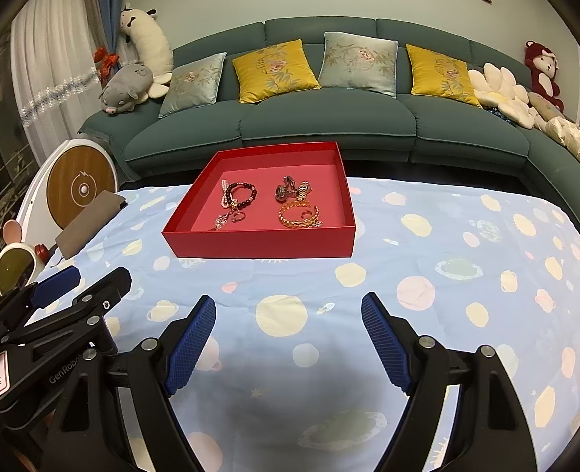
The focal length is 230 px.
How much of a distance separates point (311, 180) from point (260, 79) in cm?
94.3

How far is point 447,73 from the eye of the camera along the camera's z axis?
79.5cm

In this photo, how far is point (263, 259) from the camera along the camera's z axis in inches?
11.27

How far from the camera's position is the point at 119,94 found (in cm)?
81.4

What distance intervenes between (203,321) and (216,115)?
1047 millimetres

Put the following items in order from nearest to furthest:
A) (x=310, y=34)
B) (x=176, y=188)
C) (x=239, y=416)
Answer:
(x=239, y=416) → (x=176, y=188) → (x=310, y=34)

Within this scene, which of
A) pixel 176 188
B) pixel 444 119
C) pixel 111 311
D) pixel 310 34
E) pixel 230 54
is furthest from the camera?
pixel 230 54

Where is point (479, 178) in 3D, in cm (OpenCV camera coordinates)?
(107.9, -31.9, 96.3)

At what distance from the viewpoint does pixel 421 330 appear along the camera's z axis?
7.60 inches

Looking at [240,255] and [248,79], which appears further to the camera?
[248,79]

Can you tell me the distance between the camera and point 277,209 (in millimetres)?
358

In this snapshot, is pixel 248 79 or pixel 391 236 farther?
pixel 248 79

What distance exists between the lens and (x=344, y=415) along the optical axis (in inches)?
5.88

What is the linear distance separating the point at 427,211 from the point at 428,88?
1.037 metres

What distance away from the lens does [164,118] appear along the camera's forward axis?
1.072 m

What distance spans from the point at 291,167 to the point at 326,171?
0.234ft

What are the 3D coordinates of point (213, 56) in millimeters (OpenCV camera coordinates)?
(-465, -1097, 1047)

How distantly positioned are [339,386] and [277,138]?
845 mm

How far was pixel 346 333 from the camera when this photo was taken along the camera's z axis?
0.206 m

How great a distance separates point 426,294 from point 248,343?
0.197 metres

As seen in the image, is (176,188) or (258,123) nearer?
(176,188)

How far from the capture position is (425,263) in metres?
0.250

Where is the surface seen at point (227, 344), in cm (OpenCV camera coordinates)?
(-6.3, 10.9, 21.1)
